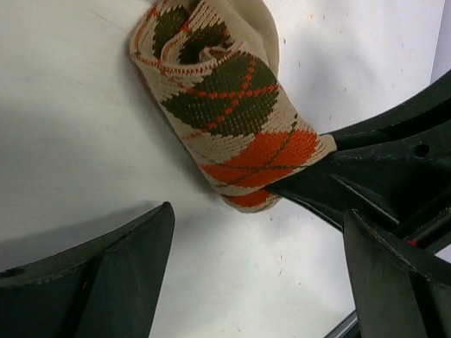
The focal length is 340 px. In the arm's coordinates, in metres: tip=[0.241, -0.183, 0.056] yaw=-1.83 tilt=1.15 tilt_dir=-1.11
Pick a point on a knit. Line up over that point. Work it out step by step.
Knit: at (205, 47)
Spot straight below the gripper: (179, 197)
Error right in the image ≈ -0.007 m (measured parallel to the ground, though from here the point appears right of the landing spot)
Error up in the image ≈ 0.070 m
Image right, in the arm's axes = (cos(yaw), sin(yaw)) = (cos(-1.83), sin(-1.83)) = (-0.256, -0.967)
Image up, in the arm's axes = (-sin(yaw), cos(yaw)) = (0.967, -0.256)
Move = error right · image right + error up · image up = -0.007 · (-0.256, -0.967) + 0.070 · (0.967, -0.256) = (0.069, -0.011) m
New position = tip + move = (0.241, -0.183) + (0.069, -0.011) = (0.310, -0.194) m
Length of the move = √(0.069² + (-0.011)²) = 0.070 m
Lined up to begin with (within 0.02 m)? 0.070 ≥ 0.02, so no
